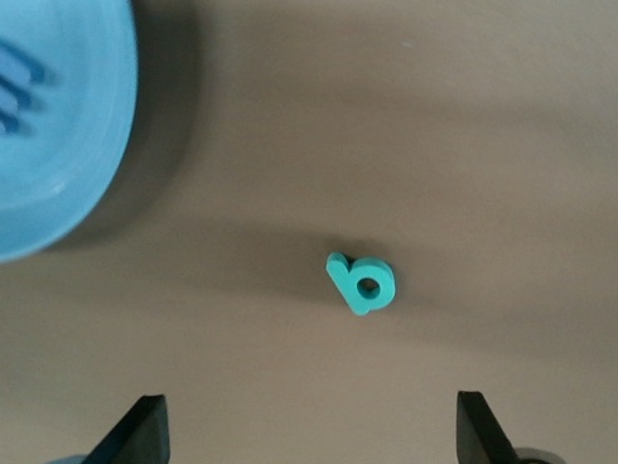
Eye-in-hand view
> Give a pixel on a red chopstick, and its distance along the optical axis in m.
The camera can't see the red chopstick from here.
> Locate the blue plate and estimate the distance from the camera (m).
<90, 150>, 0.209 m
